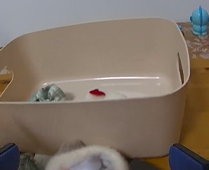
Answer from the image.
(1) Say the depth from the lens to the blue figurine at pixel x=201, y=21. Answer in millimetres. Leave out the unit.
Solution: 514
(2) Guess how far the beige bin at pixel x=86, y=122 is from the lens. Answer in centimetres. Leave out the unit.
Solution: 24.5
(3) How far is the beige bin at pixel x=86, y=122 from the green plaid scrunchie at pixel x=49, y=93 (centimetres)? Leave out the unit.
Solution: 16.0
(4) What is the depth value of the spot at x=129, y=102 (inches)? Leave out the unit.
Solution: 8.7
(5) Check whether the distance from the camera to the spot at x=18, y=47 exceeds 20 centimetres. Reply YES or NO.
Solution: YES
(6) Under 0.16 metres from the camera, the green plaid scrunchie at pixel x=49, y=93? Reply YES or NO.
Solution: NO
